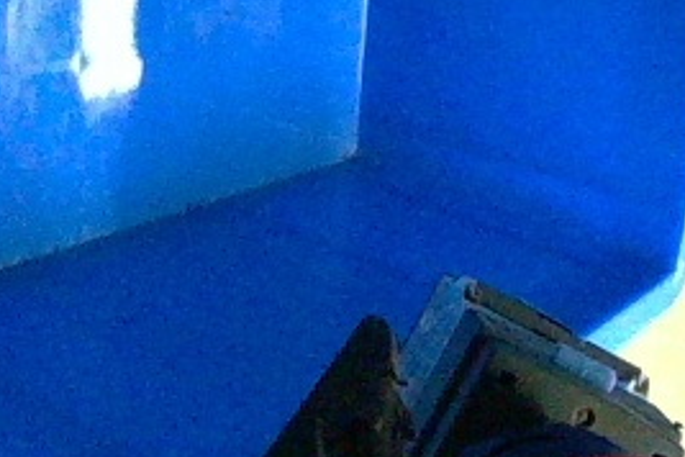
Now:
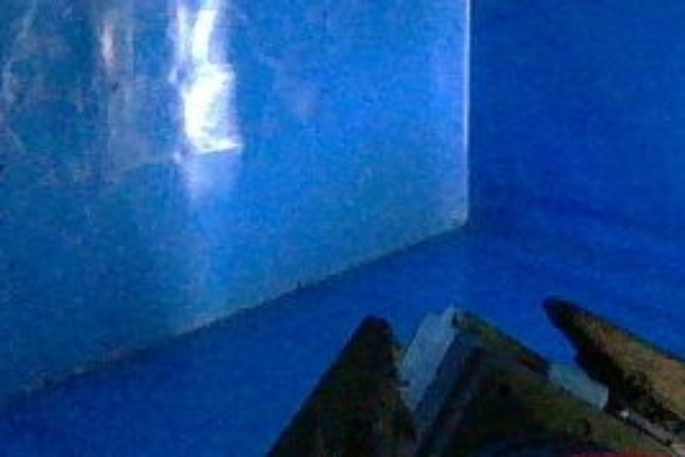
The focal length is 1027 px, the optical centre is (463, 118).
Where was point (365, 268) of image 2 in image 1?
[255, 193]
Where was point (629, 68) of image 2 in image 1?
[526, 11]
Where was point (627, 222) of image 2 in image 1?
[513, 160]
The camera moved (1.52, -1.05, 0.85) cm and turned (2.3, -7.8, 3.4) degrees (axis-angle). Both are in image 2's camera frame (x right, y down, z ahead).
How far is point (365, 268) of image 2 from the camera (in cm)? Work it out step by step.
Match in image 1: (255, 193)
Lens distortion: small
Corrected for the turn = (255, 193) rotated by (-2.3, 7.8, -3.4) degrees = (403, 241)
Parallax in x = 403 - 365 = 38 px
Pixels from centre = 403 - 463 = -60 px
Depth = (focal length * move right - pixels from centre * move ahead) / parallax = (1027 * 1.52 - (-60) * 0.85) / 38 = (1561.04 - (-51)) / 38 = 1612.04 / 38 = 42.4 cm
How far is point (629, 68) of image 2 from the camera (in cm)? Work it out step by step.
Match in image 1: (526, 11)
Lens distortion: small
Corrected for the turn = (526, 11) rotated by (-2.3, 7.8, -3.4) degrees = (662, 43)
Parallax in x = 662 - 629 = 33 px
Pixels from centre = 662 - 463 = 199 px
Depth = (focal length * move right - pixels from centre * move ahead) / parallax = (1027 * 1.52 - 199 * 0.85) / 33 = (1561.04 - 169.15) / 33 = 1391.89 / 33 = 42.2 cm
